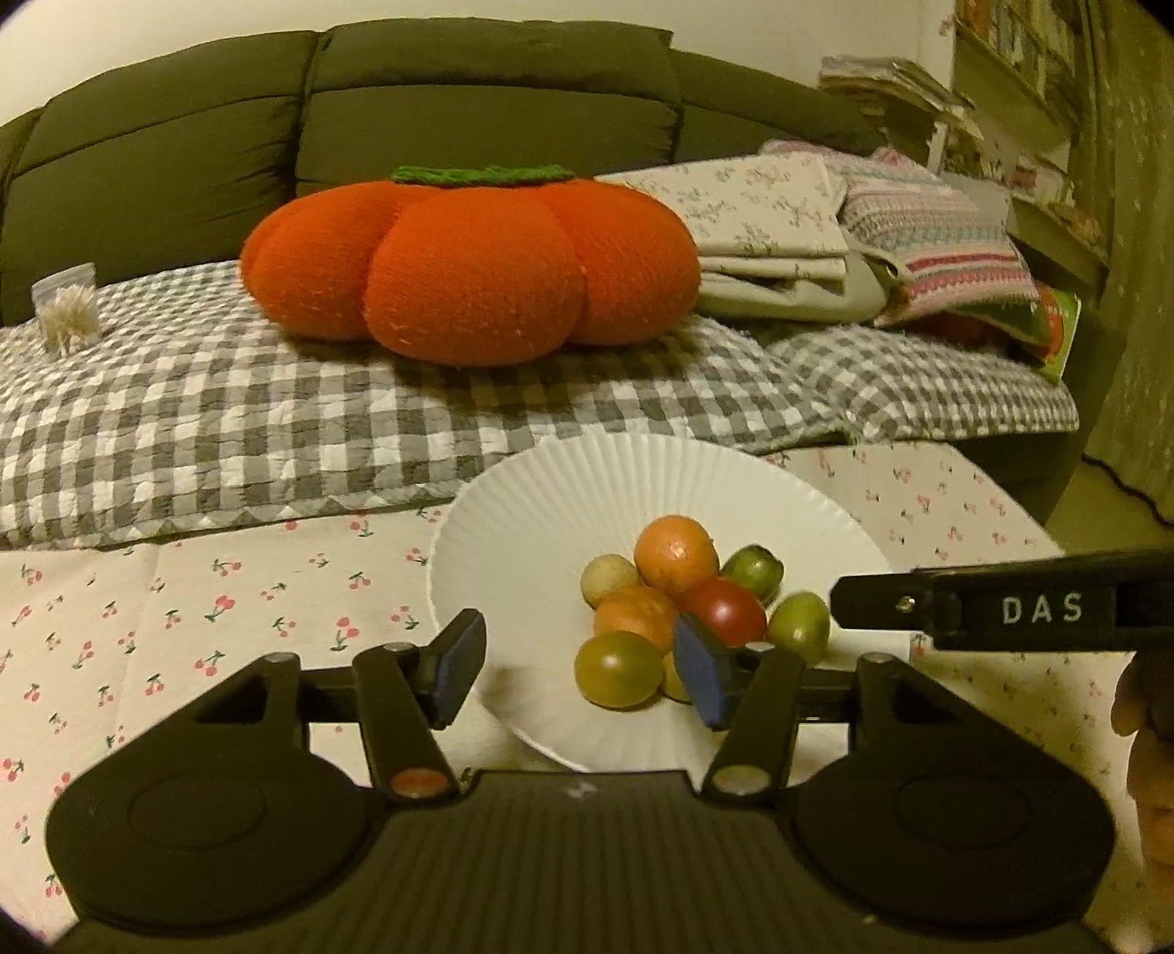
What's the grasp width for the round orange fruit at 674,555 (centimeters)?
3.6 centimeters

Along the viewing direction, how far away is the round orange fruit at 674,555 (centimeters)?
23.6 centimeters

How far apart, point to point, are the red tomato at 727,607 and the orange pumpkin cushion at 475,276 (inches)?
8.2 inches

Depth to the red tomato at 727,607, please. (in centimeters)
21.4 centimeters

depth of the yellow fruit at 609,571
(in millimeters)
237 millimeters

